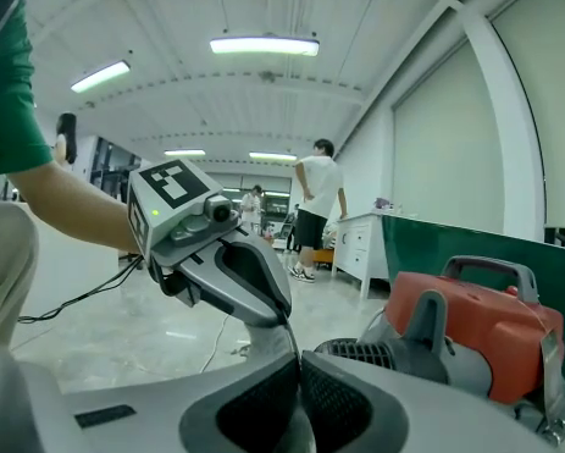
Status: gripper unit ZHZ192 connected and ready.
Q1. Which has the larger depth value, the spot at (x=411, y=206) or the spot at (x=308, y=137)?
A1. The spot at (x=308, y=137) is more distant.

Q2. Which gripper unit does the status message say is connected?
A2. The status message says gripper unit ZHZ192 is connected.

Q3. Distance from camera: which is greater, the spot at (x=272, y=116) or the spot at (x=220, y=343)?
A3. It's the spot at (x=272, y=116).

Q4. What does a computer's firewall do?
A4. Filters network traffic to block unwanted connections

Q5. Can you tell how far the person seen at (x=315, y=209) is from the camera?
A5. It's about 1.92 m away.

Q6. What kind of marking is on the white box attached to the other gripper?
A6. It has a black and white square marker that looks like a simple pixelated code.

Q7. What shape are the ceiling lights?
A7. Long, narrow rectangles

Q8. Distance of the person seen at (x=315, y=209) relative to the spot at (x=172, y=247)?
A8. It comes to 1.83 m.

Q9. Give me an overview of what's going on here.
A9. This is a bright indoor room with a shiny pale floor, and grippers are in the foreground with someone's arm in a green sleeve at the left. A red and grey machine with a handle sits on the right. Further back, a person in a white top and dark shorts stands beside a white cabinet, and there are other people beyond.

